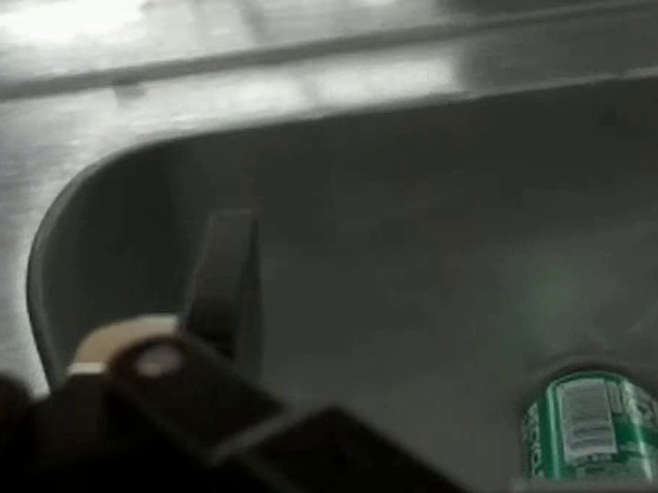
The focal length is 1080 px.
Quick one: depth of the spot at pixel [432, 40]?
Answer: about 22.5 cm
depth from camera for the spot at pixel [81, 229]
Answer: about 27.9 cm
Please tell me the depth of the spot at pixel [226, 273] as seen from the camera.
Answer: about 13.7 cm
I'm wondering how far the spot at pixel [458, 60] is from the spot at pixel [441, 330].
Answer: about 17.6 cm
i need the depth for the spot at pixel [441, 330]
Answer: about 38.9 cm
